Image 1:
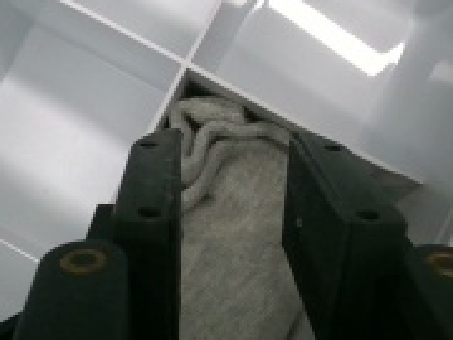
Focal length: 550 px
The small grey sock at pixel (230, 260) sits 15.5cm from the camera.
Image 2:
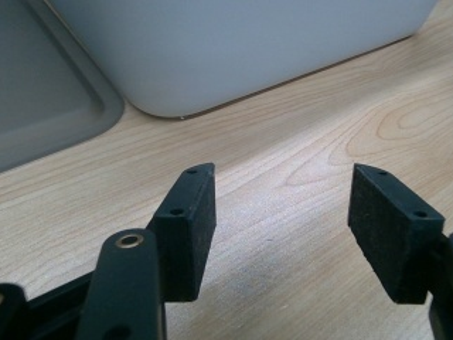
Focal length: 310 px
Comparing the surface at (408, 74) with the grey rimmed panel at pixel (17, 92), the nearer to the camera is the grey rimmed panel at pixel (17, 92).
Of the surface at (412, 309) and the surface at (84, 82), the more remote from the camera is the surface at (84, 82).
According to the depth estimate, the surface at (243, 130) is 17.9cm from the camera.
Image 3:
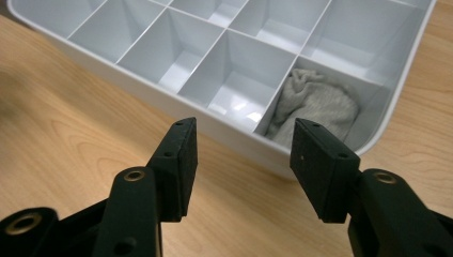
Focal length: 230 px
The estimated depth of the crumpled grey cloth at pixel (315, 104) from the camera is 17.3cm.
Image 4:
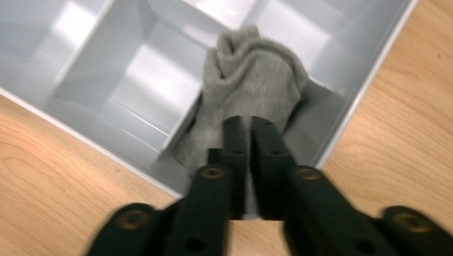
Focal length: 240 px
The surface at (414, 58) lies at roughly 18.3cm from the camera.
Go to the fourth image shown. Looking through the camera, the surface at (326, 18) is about 17.8cm away.
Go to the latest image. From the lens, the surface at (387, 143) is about 18.1cm away.
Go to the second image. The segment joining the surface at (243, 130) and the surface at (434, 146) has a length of 12.0cm.
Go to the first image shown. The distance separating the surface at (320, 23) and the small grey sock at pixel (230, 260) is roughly 8.2cm.
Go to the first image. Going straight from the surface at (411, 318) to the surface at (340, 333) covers 1.4cm.
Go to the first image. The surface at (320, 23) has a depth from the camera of 17.9cm.
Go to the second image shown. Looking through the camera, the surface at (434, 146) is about 18.2cm away.
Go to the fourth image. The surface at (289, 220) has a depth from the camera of 6.8cm.
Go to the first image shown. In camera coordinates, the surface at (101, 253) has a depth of 7.1cm.
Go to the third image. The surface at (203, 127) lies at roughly 17.7cm from the camera.
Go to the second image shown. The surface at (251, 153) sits 16.7cm from the camera.
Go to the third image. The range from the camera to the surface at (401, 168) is 18.2cm.
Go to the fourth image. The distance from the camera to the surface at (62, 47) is 17.0cm.
